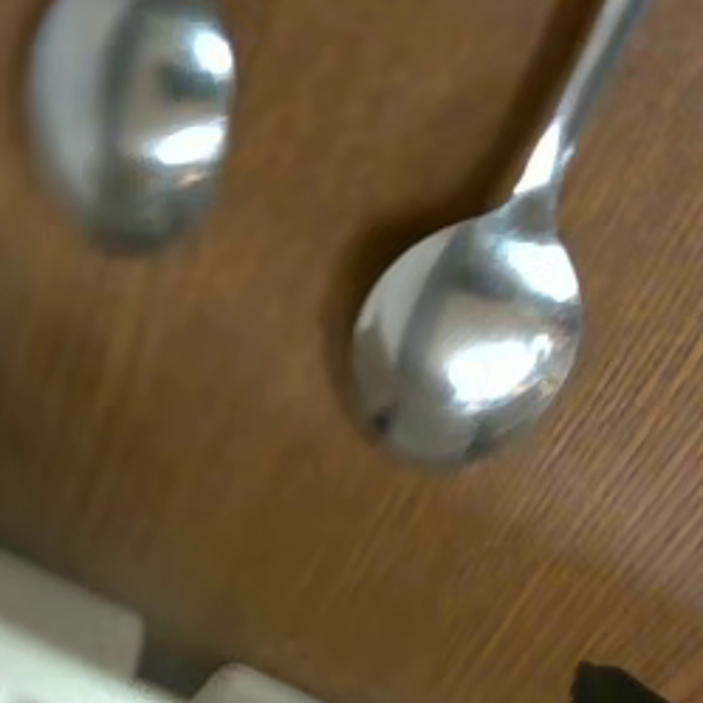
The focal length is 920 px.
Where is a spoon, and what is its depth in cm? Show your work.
Position in the image: (134, 66)
Opposite edges: (33, 52), (233, 60)
Size in the image = √((233 - 33)² + (60 - 52)²) = 200 px
True size ≈ 3.9 cm
Distance = focal length · true size / size in the image = 920 · 3.9 / 200 = 17.9 cm
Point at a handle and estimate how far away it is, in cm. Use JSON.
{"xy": [560, 136], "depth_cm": 16.9}
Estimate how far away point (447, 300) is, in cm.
18.5
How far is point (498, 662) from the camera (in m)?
0.221
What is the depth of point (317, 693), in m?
0.240
